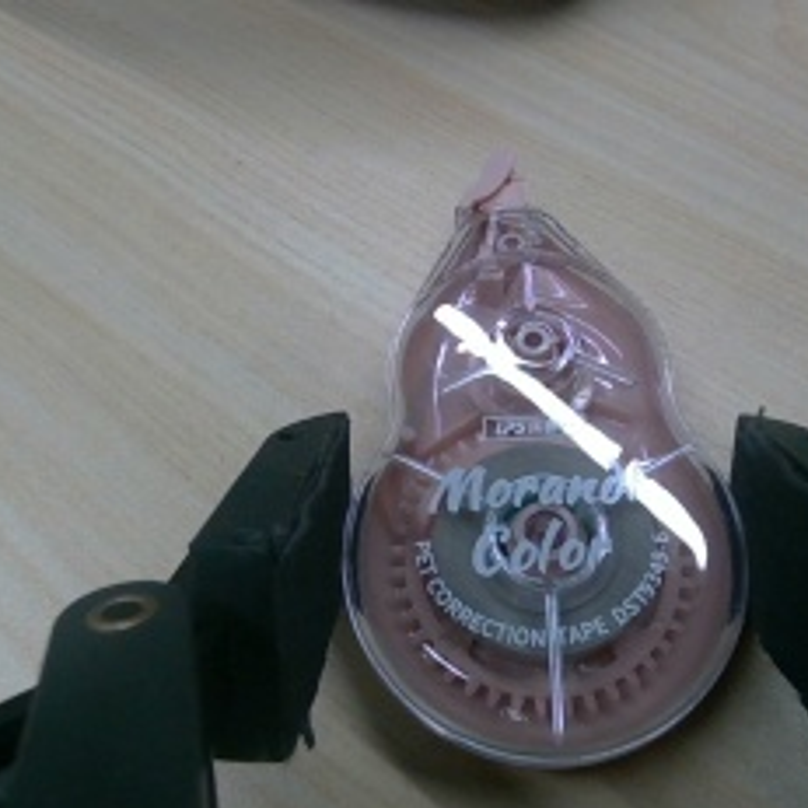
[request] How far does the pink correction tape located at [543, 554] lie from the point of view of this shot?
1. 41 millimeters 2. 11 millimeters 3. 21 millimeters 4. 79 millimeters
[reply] 4
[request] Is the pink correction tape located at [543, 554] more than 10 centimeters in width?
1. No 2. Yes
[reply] 1
